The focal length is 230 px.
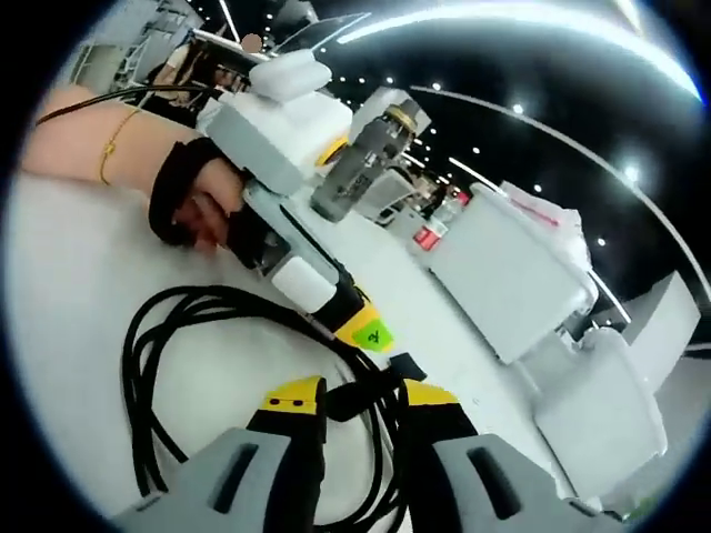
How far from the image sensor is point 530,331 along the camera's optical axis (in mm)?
407

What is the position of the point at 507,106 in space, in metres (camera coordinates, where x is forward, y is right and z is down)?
(2.393, 2.046, -2.369)

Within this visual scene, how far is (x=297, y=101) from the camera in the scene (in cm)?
9.7

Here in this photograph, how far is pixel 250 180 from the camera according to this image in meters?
0.105

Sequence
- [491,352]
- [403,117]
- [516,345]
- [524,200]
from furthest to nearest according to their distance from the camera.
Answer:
[524,200] → [491,352] → [516,345] → [403,117]

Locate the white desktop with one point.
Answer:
(68, 289)

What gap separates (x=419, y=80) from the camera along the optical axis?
337.8 centimetres

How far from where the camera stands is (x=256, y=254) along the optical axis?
119mm

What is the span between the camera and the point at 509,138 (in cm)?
304.5

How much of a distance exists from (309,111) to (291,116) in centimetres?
1.0

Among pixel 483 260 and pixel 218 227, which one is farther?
pixel 483 260

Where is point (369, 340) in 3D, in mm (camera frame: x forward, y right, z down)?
(146, 1, 47)

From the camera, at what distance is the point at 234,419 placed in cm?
7.9

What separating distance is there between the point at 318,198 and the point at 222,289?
0.923ft

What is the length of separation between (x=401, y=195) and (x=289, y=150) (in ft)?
5.485

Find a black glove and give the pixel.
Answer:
[164,202]

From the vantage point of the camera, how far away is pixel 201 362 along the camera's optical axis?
0.290ft

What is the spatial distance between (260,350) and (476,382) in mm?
301
